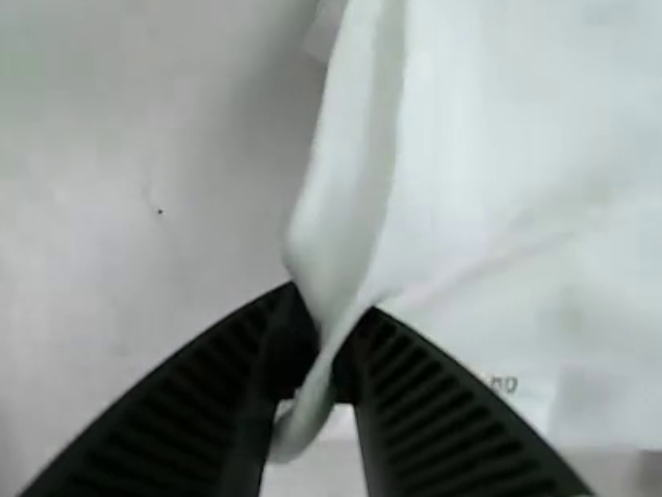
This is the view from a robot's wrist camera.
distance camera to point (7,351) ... 0.26 meters
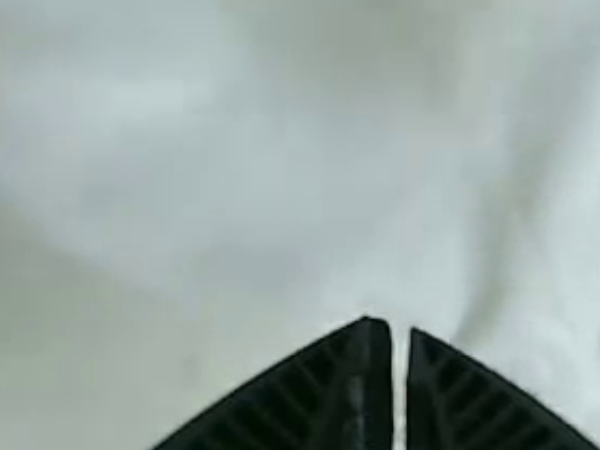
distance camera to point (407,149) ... 0.16 meters
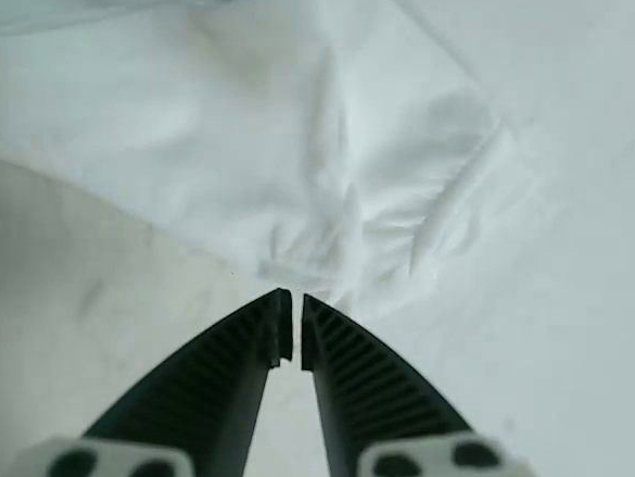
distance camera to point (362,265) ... 0.21 meters
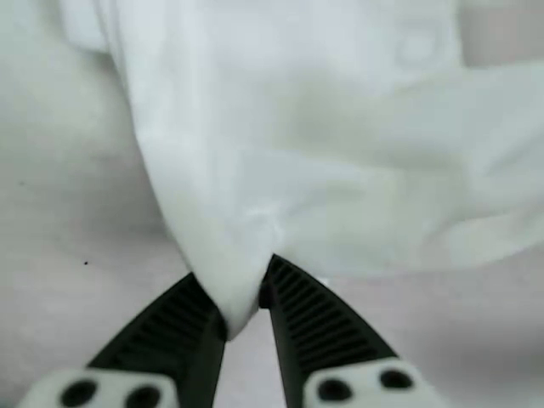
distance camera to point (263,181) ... 0.13 meters
